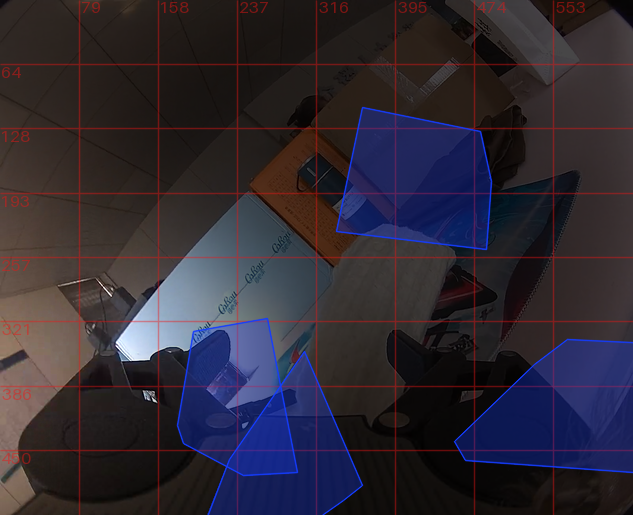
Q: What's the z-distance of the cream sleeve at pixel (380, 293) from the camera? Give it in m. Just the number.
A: 0.16
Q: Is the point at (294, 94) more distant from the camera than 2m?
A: Yes.
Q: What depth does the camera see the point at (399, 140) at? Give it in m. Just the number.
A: 0.57
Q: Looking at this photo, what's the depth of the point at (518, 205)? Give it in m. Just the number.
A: 0.24
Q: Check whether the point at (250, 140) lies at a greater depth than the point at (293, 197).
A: Yes.
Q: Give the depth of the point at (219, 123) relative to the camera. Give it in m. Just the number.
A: 3.76
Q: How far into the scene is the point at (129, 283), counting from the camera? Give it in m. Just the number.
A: 4.07
